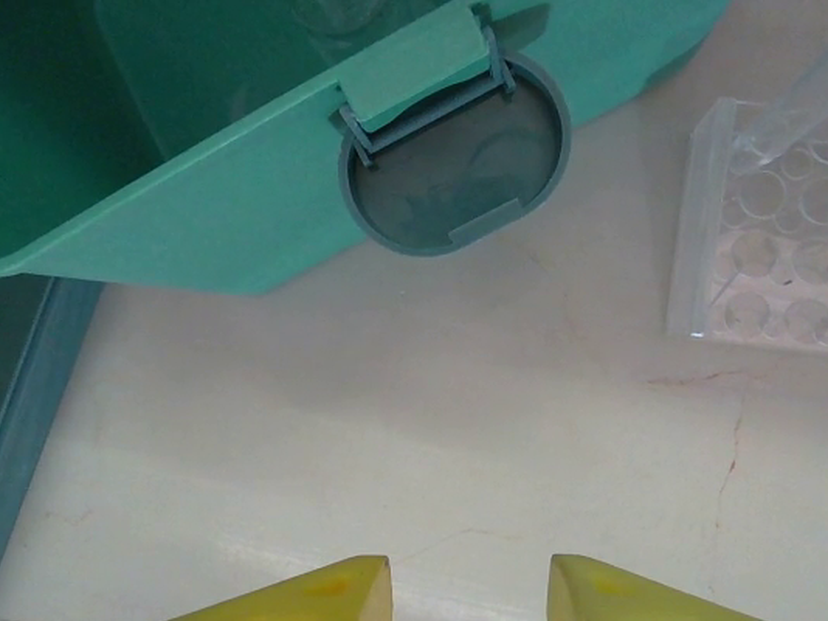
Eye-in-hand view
What would it take, sideways and vertically, for the arm to point at the round grey latch, in centimetres?
0.2 right, 5.3 up
Would moving the gripper 10 centimetres in its pointing direction leave it still before the round grey latch? (Y/N)
N.
